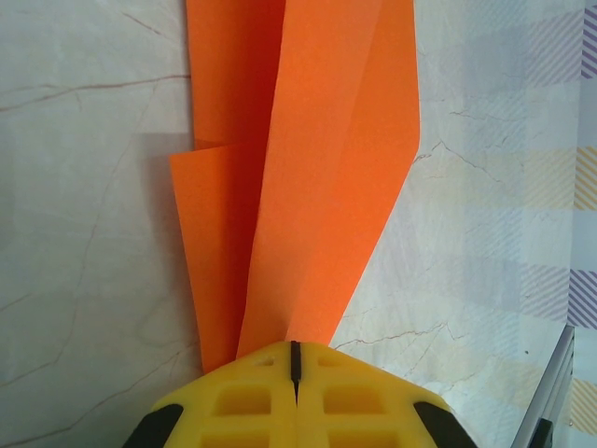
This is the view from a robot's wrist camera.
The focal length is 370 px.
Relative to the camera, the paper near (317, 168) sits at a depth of 0.09 m.
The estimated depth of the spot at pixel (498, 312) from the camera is 0.24 m.
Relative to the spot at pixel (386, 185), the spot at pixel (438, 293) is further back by 0.04 m.
